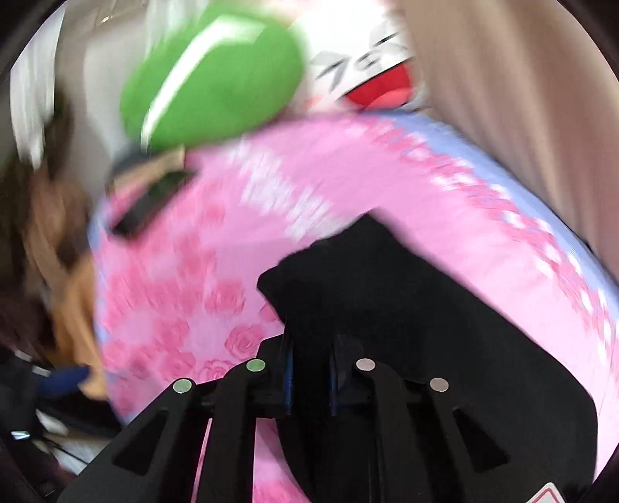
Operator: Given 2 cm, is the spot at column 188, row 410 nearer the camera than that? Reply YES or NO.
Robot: NO
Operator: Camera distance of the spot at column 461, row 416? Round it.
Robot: 5 cm
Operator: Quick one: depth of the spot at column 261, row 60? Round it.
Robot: 27 cm
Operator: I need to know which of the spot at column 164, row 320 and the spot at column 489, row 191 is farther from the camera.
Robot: the spot at column 489, row 191
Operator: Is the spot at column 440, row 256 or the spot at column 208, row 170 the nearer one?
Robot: the spot at column 440, row 256
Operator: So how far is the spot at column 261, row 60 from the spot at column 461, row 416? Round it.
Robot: 44 cm
